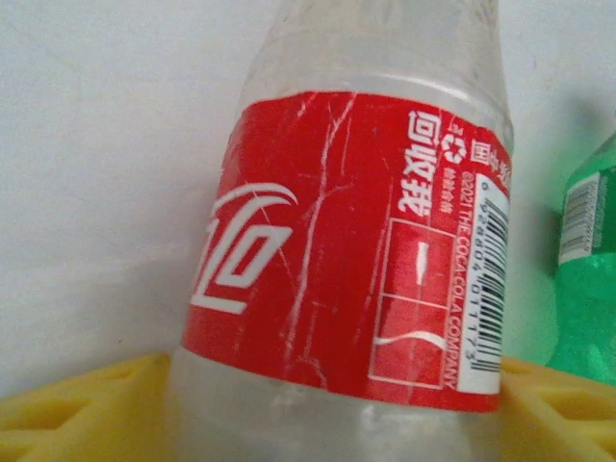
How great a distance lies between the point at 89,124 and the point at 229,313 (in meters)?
0.07

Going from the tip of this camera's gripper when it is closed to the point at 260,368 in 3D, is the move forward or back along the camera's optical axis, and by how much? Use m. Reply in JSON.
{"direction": "back", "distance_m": 0.035}

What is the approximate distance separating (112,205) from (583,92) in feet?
0.68

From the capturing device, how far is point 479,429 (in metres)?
0.06

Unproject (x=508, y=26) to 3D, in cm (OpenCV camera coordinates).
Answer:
(8.8, -9.0, 16.5)

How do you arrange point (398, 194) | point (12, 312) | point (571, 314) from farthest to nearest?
point (571, 314), point (12, 312), point (398, 194)

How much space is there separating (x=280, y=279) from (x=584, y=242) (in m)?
0.12

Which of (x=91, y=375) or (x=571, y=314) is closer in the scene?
(x=91, y=375)

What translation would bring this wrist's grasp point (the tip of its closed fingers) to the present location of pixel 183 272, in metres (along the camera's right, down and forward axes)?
(-0.034, -0.024, 0.005)

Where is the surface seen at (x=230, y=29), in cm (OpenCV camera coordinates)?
(-2.4, -6.2, 11.5)

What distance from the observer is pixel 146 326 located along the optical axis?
0.306ft

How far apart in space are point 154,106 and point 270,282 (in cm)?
7.0

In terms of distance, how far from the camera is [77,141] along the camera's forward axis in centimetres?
9.5

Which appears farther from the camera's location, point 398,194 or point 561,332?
point 561,332

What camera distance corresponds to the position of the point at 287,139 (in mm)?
68

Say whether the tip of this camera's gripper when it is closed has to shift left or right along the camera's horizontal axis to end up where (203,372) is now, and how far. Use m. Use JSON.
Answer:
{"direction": "left", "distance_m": 0.019}

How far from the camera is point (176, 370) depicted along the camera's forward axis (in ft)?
0.24

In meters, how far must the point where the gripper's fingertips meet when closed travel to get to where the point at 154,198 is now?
0.06

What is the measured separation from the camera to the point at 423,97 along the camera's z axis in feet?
0.22

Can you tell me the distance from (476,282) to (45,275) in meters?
0.09

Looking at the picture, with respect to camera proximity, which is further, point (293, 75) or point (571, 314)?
point (571, 314)

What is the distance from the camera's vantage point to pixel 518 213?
5.79 inches

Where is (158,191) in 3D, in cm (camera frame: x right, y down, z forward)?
(-4.0, -1.0, 10.0)

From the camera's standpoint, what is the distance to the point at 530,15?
0.17 m

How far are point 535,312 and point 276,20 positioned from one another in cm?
13.8

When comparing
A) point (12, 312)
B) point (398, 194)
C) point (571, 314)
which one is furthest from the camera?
point (571, 314)

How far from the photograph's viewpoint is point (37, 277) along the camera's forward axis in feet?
0.28
